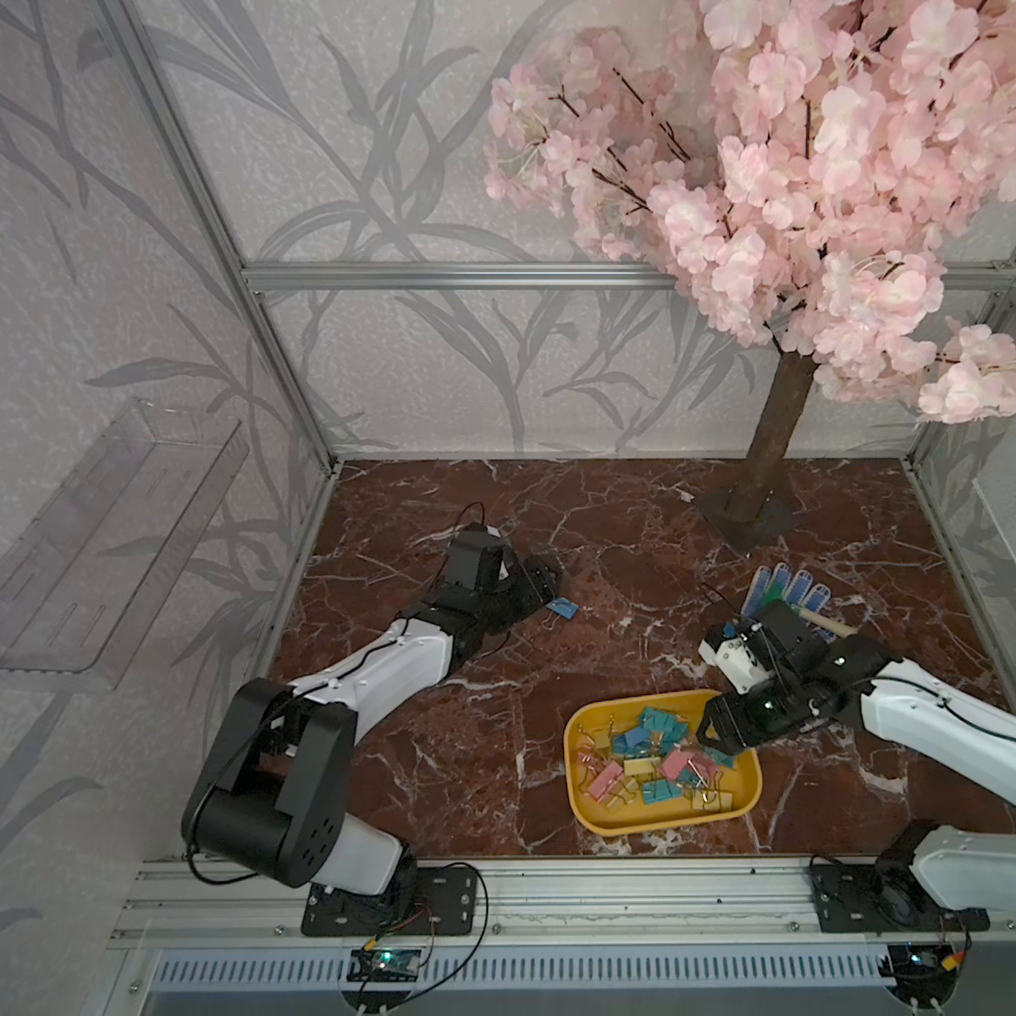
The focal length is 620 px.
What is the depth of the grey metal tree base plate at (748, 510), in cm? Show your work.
Edge pixels: (723, 531), (773, 489)
Physical size ~ 11.5 cm
Apparent size = sqrt((773 - 723)**2 + (531 - 489)**2) = 65 px
Distance from the camera = focal length * physical size / apparent size = 620 * 11.5 / 65 = 109.7 cm
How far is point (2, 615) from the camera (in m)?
0.60
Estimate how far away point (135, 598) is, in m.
0.60
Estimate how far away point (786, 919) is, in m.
0.74
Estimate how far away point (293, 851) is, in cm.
42.9
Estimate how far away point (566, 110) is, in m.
0.65
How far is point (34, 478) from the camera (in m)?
0.64
